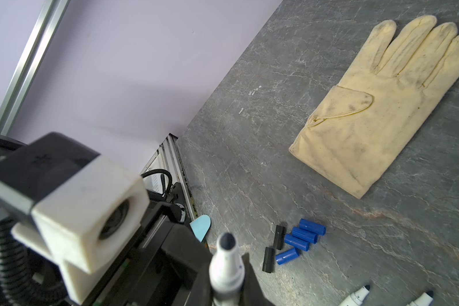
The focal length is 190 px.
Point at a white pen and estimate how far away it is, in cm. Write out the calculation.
Position in the image: (226, 264)
Edges: (212, 288), (241, 288)
Apparent span = 241 - 212 = 29 px
Real span ~ 1.1 cm
Distance = focal length * real span / apparent span = 190 * 1.1 / 29 = 7.2 cm
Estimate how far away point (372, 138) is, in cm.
26.9
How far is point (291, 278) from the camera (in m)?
0.28
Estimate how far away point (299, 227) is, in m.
0.30
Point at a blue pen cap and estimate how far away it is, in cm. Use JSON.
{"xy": [309, 225], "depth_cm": 28.1}
